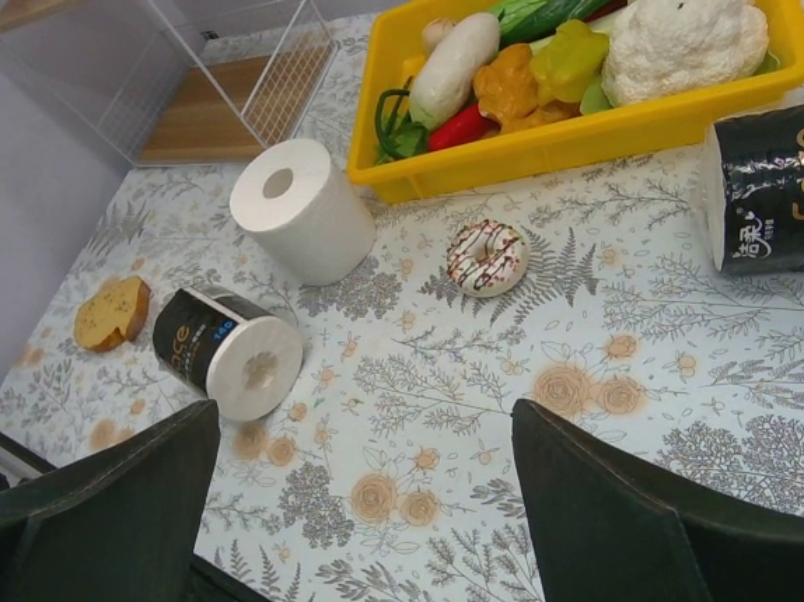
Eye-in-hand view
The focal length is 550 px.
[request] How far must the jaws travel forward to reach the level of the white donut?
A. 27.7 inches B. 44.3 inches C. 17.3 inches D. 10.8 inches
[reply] D
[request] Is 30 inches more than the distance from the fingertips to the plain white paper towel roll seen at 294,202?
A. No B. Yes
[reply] B
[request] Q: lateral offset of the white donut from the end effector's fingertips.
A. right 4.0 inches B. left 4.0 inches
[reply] A
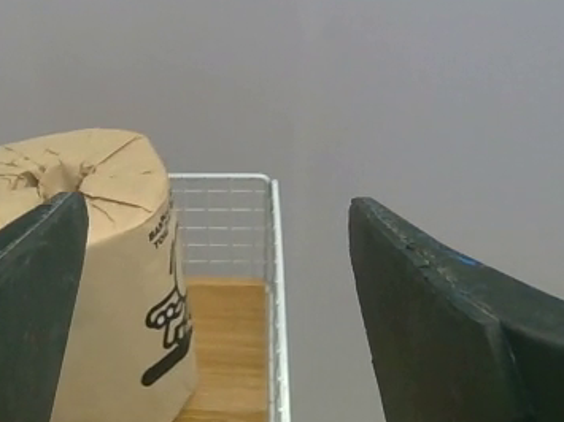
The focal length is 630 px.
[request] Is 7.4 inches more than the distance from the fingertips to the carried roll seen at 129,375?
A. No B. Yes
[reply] B
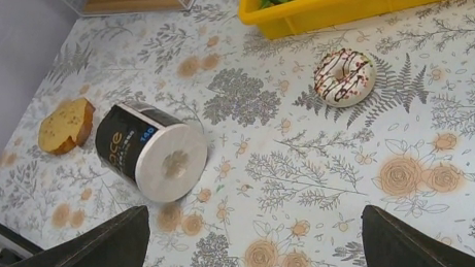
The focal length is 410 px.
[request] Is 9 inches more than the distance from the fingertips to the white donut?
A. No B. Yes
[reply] A
